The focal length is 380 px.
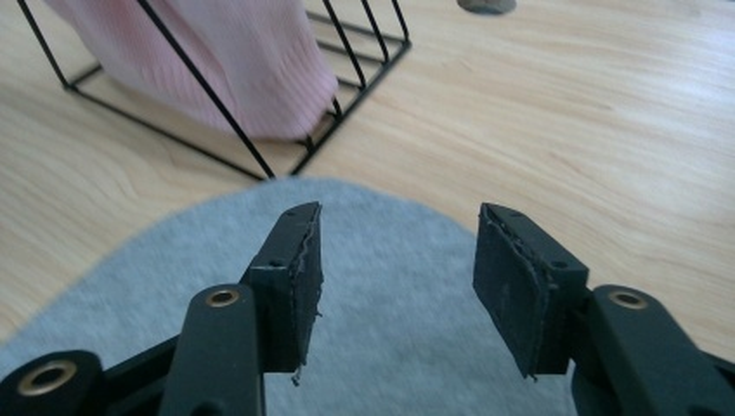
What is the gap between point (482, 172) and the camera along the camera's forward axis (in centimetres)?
20.9

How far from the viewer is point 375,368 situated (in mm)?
147

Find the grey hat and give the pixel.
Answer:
(390, 345)

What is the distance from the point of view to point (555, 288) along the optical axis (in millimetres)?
69

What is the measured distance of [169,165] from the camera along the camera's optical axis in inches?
8.62

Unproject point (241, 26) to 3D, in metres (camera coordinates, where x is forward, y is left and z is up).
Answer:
(0.159, 0.053, 0.077)

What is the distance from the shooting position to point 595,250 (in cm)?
18.0

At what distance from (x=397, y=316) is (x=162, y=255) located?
114mm

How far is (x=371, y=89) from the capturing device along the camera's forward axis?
25.3cm

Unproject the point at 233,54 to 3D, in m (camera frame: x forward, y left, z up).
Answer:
(0.171, 0.061, 0.070)

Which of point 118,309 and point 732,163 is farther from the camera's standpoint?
point 732,163

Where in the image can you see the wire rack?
(311, 149)

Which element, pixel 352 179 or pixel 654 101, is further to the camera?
pixel 654 101

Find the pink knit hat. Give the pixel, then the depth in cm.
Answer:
(234, 70), 17.8 cm

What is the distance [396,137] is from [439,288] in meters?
0.10

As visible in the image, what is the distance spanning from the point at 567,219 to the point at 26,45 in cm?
40.8

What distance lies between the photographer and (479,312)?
0.504ft

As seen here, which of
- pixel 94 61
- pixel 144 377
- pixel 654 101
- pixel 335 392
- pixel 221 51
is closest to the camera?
pixel 144 377

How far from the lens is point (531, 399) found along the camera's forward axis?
0.449 ft

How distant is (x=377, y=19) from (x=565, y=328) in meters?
0.29
